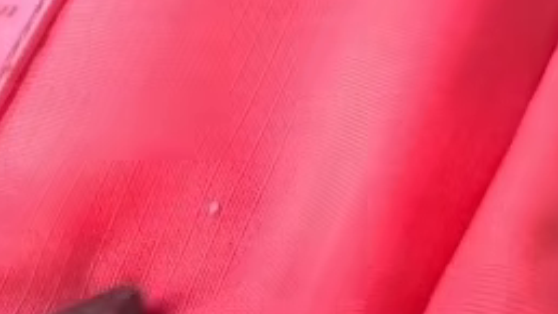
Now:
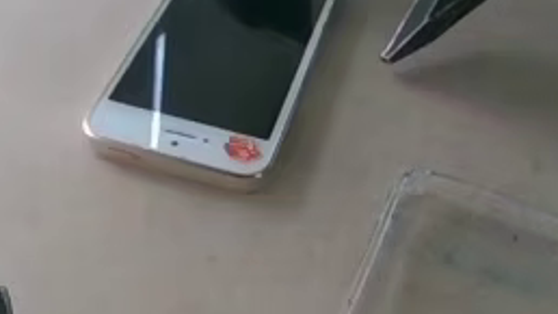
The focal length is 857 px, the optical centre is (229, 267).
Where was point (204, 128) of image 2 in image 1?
out of view
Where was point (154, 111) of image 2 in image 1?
out of view
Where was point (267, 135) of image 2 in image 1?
out of view
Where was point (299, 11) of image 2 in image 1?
out of view
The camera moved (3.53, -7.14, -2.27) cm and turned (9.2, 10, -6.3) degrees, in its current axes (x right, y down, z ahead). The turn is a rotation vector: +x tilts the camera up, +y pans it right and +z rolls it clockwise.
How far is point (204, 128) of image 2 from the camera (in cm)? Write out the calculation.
In image 1: out of view, so can't triangulate
Depth ≈ 24.8 cm
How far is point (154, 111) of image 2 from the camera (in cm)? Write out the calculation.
In image 1: out of view, so can't triangulate
Depth ≈ 25.1 cm
